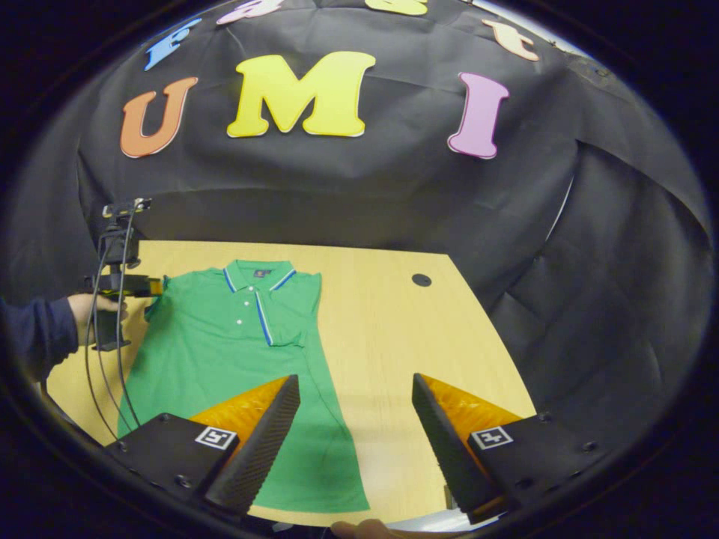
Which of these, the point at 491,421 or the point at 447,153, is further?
the point at 447,153

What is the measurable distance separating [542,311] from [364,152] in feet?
2.84

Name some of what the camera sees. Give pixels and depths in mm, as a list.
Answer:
- shirt (234,352): 349 mm

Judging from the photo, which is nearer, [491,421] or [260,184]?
[491,421]

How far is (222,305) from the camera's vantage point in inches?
17.62

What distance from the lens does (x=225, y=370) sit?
0.31m

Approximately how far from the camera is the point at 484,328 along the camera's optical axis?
1.593 feet

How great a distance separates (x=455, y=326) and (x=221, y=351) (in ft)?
1.55

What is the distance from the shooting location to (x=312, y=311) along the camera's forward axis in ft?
1.54

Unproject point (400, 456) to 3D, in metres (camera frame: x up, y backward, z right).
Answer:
(-0.301, -0.240, 0.061)

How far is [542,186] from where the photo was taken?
59.1 centimetres

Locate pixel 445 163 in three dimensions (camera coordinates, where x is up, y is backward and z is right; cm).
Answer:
(32.2, -55.9, 23.0)

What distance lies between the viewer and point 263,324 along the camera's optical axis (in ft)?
1.36

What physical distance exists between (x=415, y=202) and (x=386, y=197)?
8.3 centimetres

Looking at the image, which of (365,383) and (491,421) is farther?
(365,383)

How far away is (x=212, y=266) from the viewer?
21.46 inches

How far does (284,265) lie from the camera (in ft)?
1.91

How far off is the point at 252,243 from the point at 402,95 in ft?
2.06
